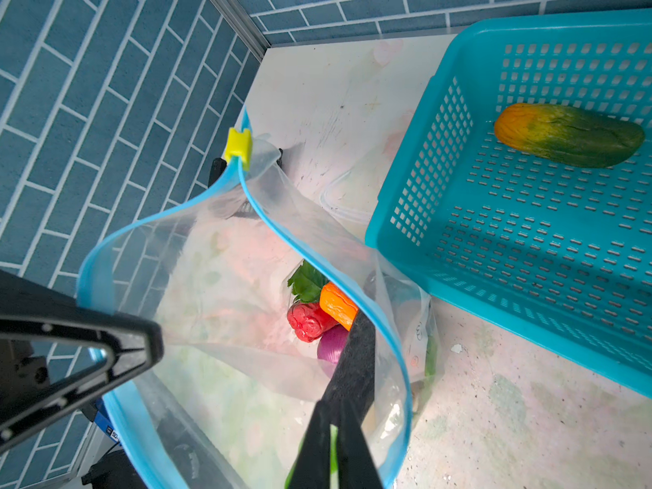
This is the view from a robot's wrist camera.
<question>If we cropped this photo down to only its right half, would the part of the basket located at (x=431, y=169) still be in it?
[A] no
[B] yes</question>
<answer>B</answer>
<question>If this image were split down the middle into two tiles, which tile would lack the cucumber located at (x=568, y=135), right or left?
[A] right
[B] left</question>
<answer>B</answer>
